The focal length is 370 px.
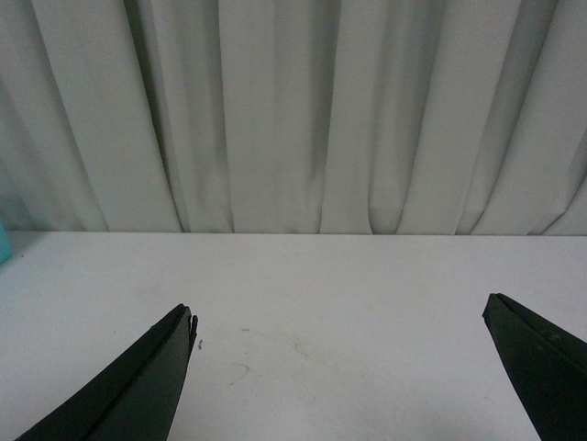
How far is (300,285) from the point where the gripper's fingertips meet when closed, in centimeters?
41.6

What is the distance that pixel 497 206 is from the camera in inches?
22.34

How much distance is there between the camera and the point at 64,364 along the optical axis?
15.68 inches

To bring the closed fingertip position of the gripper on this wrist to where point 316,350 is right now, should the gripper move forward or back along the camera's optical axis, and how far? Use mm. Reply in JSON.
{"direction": "forward", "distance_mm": 311}

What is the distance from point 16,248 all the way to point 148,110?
33.3 centimetres

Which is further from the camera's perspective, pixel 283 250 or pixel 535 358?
pixel 283 250

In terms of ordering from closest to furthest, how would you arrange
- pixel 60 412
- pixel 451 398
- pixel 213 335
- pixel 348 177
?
pixel 60 412
pixel 451 398
pixel 213 335
pixel 348 177

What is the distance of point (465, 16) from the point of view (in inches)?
15.79

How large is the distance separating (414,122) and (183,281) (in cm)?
38.8

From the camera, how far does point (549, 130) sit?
1.582 feet

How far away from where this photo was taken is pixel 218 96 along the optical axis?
0.49 m

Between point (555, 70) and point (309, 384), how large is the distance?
18.42 inches

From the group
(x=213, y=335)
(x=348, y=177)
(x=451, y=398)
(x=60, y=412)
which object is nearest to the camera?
(x=60, y=412)

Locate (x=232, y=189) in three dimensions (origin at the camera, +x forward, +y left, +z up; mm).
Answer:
(565, 95, 54)

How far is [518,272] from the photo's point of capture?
1.744 ft

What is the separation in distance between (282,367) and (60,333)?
0.27m

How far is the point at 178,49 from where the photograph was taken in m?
0.45

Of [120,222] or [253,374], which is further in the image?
[120,222]

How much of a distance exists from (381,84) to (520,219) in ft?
1.06

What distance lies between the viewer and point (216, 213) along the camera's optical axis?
607 mm

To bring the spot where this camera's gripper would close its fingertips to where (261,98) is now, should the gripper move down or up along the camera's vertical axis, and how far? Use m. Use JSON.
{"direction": "up", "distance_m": 0.186}

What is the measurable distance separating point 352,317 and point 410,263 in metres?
0.15

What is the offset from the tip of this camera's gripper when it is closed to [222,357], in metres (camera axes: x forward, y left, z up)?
(0.304, 0.087, -0.125)

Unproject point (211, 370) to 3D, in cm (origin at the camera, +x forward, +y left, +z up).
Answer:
(38.9, 8.8, -15.6)

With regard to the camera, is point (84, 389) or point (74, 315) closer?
point (84, 389)

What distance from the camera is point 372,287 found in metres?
0.51

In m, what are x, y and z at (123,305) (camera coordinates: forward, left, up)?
(0.478, 0.224, -0.106)
